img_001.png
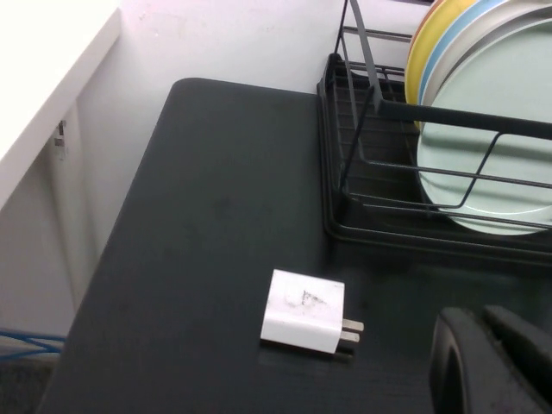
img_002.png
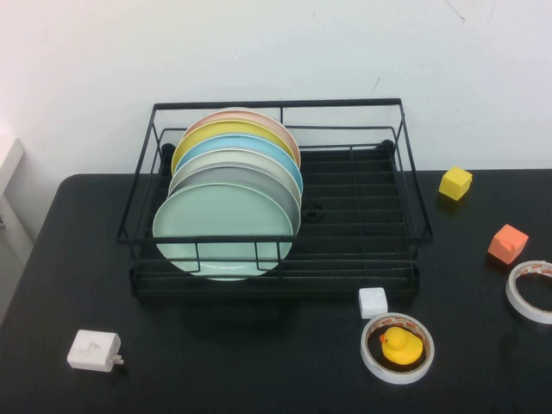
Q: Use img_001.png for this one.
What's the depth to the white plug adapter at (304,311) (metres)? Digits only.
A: 0.357
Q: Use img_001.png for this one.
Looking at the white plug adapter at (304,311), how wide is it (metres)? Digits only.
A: 0.052
